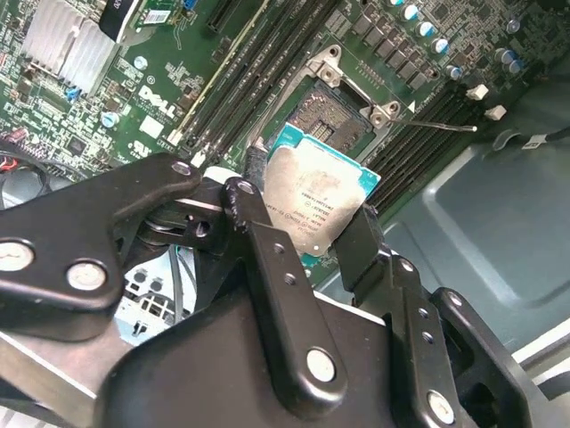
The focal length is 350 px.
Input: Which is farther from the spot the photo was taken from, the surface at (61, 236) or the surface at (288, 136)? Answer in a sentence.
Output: Of the surface at (61, 236) and the surface at (288, 136), the more remote from the camera is the surface at (288, 136).
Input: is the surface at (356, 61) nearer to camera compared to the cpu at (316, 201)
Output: no
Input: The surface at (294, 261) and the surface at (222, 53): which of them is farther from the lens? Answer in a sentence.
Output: For the surface at (294, 261) versus the surface at (222, 53), the deeper object is the surface at (222, 53).
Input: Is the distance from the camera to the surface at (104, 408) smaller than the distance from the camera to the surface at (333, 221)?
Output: yes
